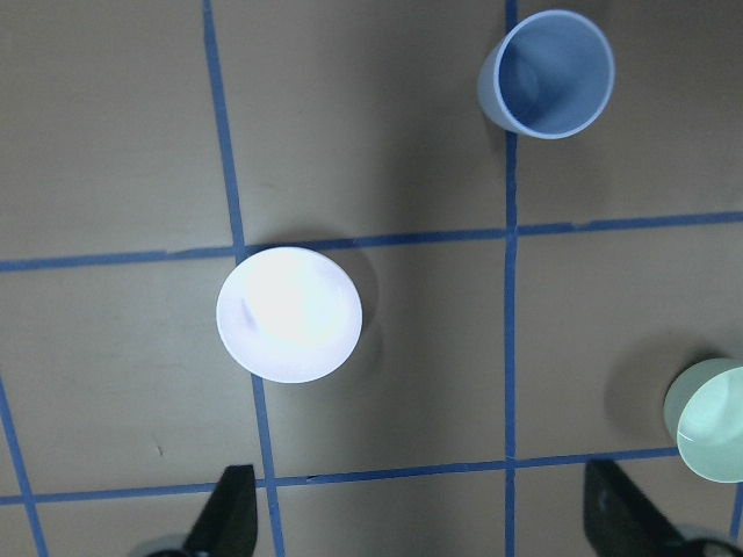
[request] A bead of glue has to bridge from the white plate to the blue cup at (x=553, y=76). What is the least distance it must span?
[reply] 16 centimeters
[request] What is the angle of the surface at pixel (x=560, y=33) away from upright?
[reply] 7°
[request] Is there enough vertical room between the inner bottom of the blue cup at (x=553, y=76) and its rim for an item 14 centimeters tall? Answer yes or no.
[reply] no
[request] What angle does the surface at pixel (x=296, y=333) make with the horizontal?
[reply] 4°
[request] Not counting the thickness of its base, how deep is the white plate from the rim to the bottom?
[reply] 4 centimeters
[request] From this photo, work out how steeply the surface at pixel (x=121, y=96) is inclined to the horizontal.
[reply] 0°
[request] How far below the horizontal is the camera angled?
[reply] 75°
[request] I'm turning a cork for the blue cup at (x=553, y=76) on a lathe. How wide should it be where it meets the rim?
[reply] 7 centimeters
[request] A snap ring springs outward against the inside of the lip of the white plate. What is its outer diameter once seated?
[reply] 11 centimeters
